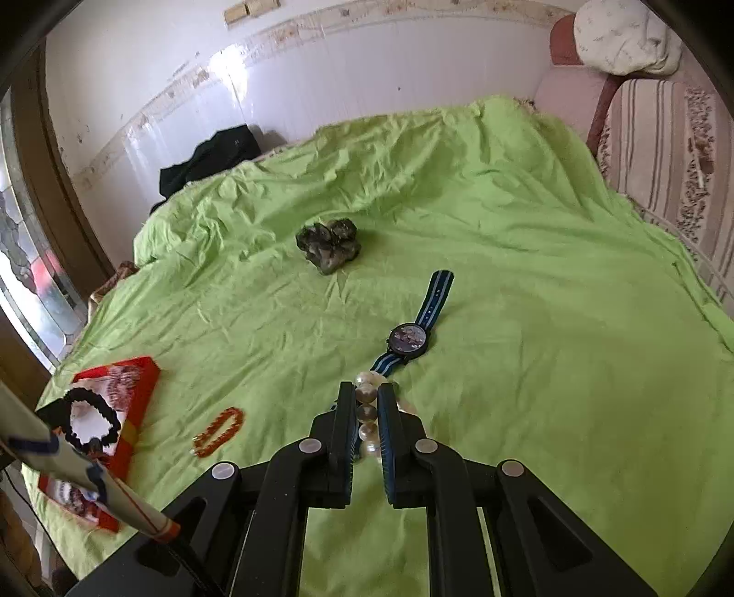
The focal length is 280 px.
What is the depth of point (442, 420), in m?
0.21
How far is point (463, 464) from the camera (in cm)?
6.5
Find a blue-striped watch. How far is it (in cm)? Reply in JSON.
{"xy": [408, 339], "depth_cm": 28.1}
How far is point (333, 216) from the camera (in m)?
0.46
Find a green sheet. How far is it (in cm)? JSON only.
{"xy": [579, 355], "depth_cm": 20.0}
